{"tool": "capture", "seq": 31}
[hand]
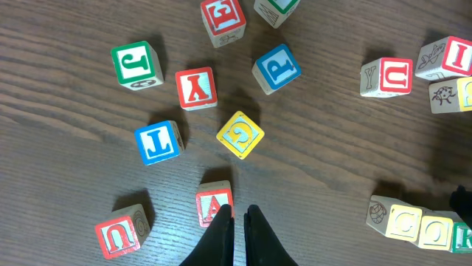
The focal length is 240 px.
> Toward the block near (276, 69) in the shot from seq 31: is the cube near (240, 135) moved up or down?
up
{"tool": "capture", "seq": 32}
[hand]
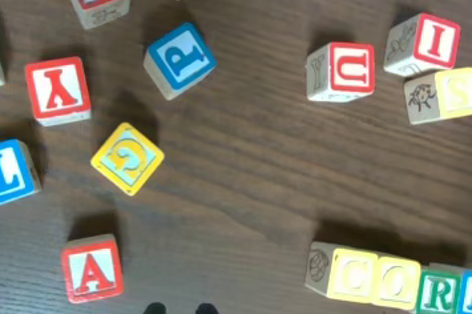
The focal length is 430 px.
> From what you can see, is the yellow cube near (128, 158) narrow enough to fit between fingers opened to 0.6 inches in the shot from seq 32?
no
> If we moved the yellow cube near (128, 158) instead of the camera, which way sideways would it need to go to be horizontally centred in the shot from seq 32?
right
